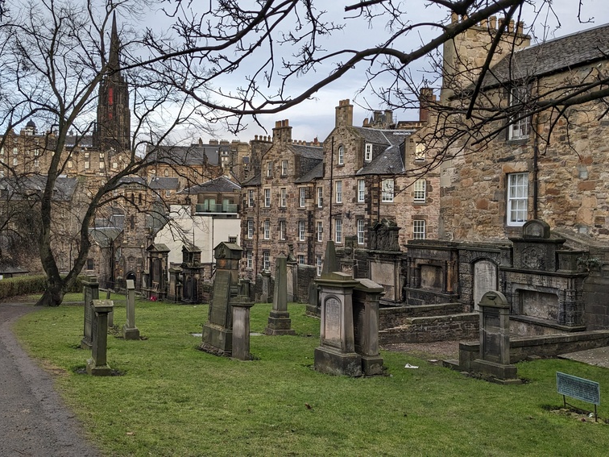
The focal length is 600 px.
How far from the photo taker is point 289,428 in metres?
7.24

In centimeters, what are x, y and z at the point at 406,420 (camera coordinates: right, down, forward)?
(134, 251, 787)

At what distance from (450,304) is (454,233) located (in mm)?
3751

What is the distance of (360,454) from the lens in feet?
21.2

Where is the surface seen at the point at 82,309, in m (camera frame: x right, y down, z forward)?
(-8.61, 3.12, 23.17)

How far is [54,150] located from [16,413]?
1772cm

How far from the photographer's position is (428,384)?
1028 cm

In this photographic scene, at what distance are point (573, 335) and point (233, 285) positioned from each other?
7680 mm

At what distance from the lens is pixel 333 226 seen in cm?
4268

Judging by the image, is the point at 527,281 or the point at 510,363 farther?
the point at 527,281

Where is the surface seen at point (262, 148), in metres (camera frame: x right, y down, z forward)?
(-3.71, -7.01, 52.62)

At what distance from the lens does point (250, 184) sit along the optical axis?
5071cm

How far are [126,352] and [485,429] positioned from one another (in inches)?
294

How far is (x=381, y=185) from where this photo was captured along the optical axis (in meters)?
39.3

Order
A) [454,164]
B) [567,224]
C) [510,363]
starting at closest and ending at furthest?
[510,363], [567,224], [454,164]

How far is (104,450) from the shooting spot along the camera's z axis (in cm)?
614

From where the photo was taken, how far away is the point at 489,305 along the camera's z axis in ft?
35.9

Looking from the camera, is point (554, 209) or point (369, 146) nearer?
point (554, 209)

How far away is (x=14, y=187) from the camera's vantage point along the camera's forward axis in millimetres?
25105

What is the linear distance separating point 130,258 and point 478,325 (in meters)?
41.9

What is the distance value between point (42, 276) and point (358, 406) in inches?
1334

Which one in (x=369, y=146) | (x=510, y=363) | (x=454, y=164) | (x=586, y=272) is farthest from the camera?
(x=369, y=146)

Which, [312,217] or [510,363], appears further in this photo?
[312,217]
